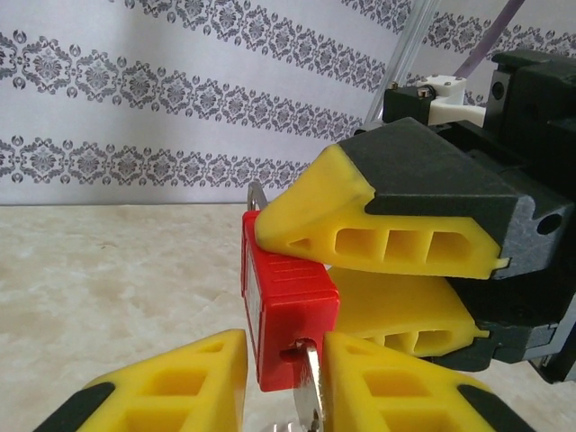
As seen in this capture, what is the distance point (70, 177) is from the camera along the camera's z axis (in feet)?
1.787

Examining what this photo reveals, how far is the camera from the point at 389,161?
100 mm

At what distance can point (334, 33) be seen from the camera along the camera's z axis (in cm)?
70.5

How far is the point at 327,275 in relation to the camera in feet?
0.320

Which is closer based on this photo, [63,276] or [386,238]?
[386,238]

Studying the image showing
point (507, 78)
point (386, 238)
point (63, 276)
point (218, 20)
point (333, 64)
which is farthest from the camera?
point (333, 64)

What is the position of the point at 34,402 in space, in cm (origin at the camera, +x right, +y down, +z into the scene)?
(-20.5, 15.2, 29.0)

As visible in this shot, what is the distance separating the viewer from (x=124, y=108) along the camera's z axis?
54.3cm

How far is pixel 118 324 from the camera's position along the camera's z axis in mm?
387

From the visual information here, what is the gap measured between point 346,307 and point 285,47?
0.640m

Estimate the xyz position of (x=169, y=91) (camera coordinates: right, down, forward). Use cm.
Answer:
(-18.2, -20.7, 57.2)

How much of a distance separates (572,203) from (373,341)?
0.068 meters

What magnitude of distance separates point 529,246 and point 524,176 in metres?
0.020

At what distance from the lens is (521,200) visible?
3.14 inches

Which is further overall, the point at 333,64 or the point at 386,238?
the point at 333,64

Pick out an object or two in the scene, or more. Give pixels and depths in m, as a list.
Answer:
- silver key (311, 390): 0.087 m

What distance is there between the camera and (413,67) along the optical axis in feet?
2.715

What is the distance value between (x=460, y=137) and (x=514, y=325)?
0.067 m
